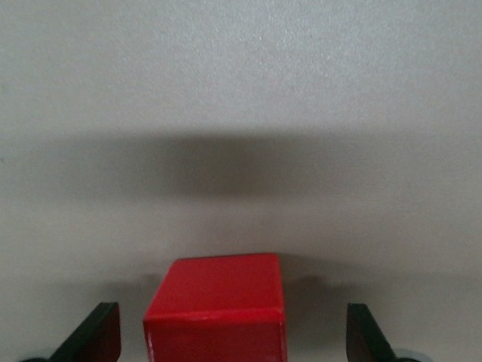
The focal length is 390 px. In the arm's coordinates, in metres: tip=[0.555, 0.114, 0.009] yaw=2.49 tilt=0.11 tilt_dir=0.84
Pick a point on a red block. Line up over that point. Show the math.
Red block: pixel (214, 316)
Where the gripper would land: (234, 312)
Gap right in the image ≈ -0.004 m
Gap up in the image ≈ 0.018 m
Image right, in the arm's axes = (cos(yaw), sin(yaw)) = (cos(2.49), sin(2.49)) = (-0.795, 0.606)
Image up, in the arm's axes = (-sin(yaw), cos(yaw)) = (-0.606, -0.795)
Move = gap right × image right + gap up × image up = -0.004 × (-0.795, 0.606) + 0.018 × (-0.606, -0.795) = (-0.008, -0.017) m
Target = tip + move = (0.555, 0.114) + (-0.008, -0.017) = (0.547, 0.097) m
Length of the move = √((-0.008)² + (-0.017)²) = 0.019 m
Lined up already (within 0.02 m)? 0.019 < 0.02, so yes
